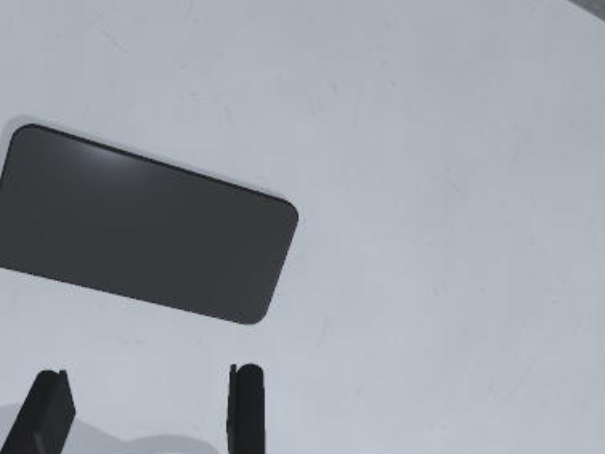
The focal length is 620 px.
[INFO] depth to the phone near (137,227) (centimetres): 29.1
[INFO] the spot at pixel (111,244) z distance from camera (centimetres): 29.0
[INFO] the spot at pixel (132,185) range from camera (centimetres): 28.6
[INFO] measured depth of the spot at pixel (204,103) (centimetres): 29.6
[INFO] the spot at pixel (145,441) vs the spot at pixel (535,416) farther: spot at pixel (535,416)
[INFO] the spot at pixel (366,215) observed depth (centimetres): 33.7
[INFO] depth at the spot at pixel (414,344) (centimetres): 36.5
